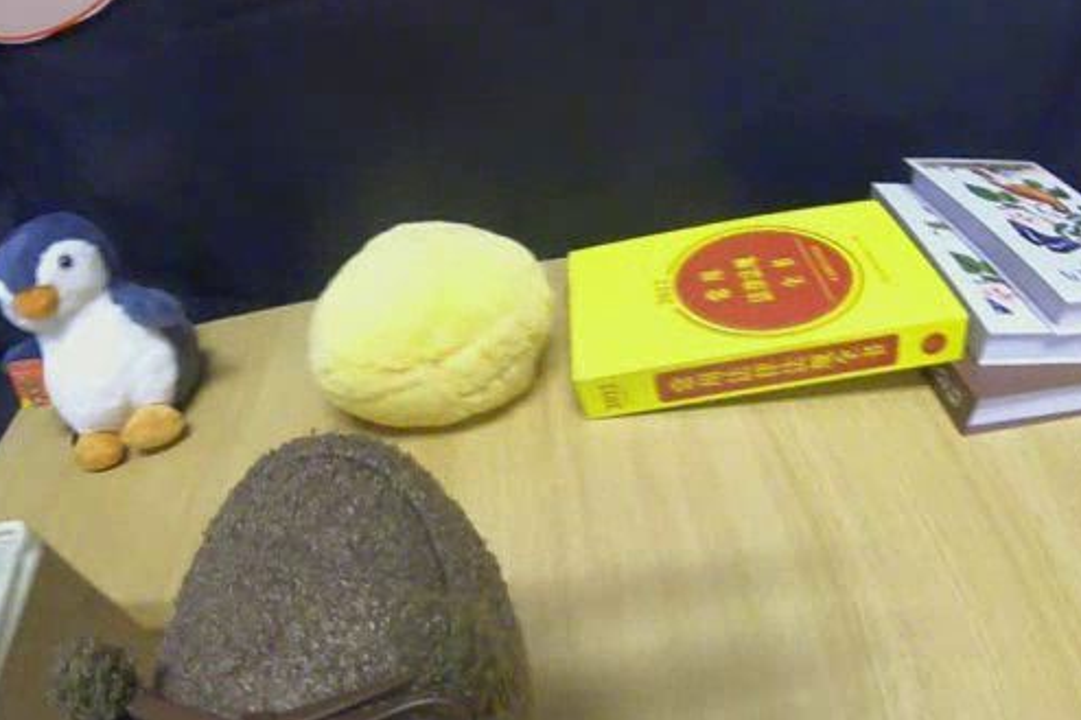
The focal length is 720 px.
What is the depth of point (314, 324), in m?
0.47
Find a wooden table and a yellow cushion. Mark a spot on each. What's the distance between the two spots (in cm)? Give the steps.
Wooden table: pixel (939, 666), depth ≈ 29.9 cm
Yellow cushion: pixel (429, 324), depth ≈ 43.2 cm
Offset in the image plane ≈ 33.9 cm
Depth offset = 43.2 - 29.9 = 13.3 cm
Total distance = sqrt(offset in the image plane^2 + depth offset^2) = sqrt(33.9^2 + 13.3^2) = 36.4 cm
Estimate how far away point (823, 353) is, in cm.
41.9
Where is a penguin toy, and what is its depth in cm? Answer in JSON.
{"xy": [93, 335], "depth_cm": 48.4}
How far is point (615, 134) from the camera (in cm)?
57.6
